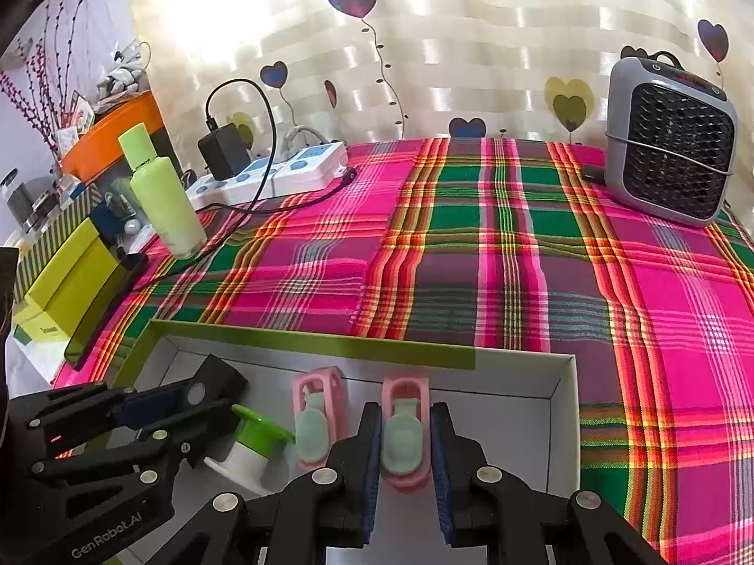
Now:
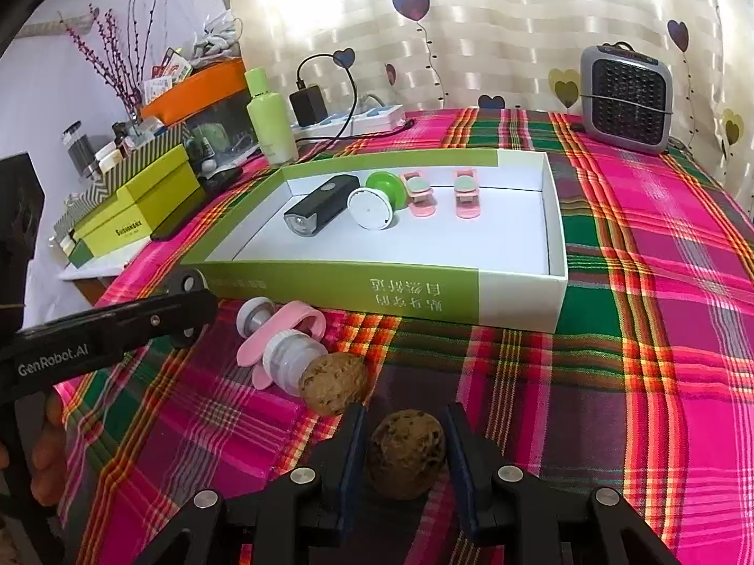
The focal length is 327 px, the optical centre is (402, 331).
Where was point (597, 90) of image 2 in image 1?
[636, 132]
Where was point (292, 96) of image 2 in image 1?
[201, 142]
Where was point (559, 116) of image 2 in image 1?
[562, 149]
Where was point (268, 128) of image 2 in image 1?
[158, 212]
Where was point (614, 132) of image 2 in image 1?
[652, 198]
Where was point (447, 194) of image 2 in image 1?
hidden
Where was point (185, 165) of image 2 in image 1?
[96, 244]
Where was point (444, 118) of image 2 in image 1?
[400, 160]
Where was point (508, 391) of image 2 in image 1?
out of view
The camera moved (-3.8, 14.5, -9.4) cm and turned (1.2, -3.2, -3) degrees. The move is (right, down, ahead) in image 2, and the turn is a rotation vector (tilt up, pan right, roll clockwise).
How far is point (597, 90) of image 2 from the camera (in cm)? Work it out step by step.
Same point in image 1: (636, 132)
Lens distortion: too large to triangulate
Depth ~ 24.5 cm
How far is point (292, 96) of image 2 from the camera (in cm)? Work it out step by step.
Same point in image 1: (201, 142)
Lens distortion: too large to triangulate
Depth ~ 40.3 cm
